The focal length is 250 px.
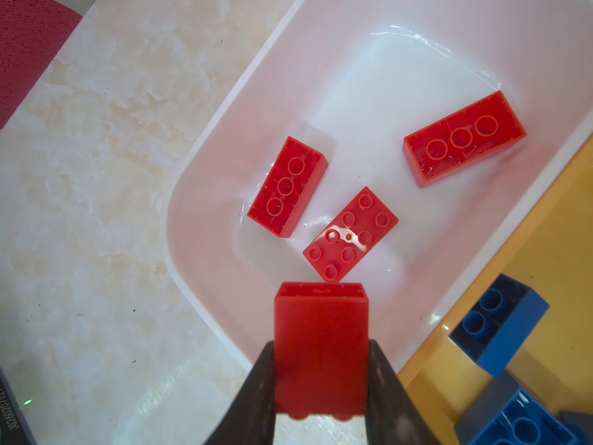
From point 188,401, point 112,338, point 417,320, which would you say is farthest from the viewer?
point 112,338

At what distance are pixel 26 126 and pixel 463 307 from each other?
46.4 centimetres

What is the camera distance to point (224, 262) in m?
0.19

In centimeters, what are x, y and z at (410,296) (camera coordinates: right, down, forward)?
(7.2, 4.3, 15.1)

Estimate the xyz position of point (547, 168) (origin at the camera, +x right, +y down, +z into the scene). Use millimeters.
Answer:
(111, -22, 99)

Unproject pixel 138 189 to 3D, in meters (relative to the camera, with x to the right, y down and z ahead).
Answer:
(-0.154, -0.031, 0.261)

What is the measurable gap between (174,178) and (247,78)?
7.4 centimetres

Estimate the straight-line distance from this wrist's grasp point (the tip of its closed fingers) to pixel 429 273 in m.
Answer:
0.09

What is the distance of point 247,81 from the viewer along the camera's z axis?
15.2 cm

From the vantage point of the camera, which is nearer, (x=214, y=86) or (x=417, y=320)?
(x=417, y=320)

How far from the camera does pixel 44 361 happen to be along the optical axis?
0.28m

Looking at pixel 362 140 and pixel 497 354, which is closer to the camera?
pixel 497 354

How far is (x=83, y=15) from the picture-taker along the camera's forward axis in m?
0.33

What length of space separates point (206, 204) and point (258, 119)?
69 millimetres

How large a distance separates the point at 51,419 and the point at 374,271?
33.7cm

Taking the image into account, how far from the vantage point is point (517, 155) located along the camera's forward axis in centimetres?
13.8

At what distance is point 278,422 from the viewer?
0.652 feet

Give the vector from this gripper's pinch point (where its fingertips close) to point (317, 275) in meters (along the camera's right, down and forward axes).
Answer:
(0.009, -0.009, 0.097)

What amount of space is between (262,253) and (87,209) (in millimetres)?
204

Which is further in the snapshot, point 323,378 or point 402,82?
point 402,82

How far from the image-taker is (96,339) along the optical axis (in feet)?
0.86

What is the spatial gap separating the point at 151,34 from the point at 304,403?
0.34 metres

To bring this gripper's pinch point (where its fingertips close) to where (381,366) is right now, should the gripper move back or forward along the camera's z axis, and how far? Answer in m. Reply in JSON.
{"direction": "back", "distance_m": 0.019}

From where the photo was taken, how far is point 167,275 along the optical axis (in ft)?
0.80

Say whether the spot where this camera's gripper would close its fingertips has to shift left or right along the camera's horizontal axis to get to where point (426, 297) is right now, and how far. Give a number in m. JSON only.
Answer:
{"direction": "right", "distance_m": 0.061}

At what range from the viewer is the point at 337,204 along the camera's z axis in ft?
0.63

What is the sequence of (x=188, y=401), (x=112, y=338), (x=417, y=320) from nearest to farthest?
1. (x=417, y=320)
2. (x=188, y=401)
3. (x=112, y=338)
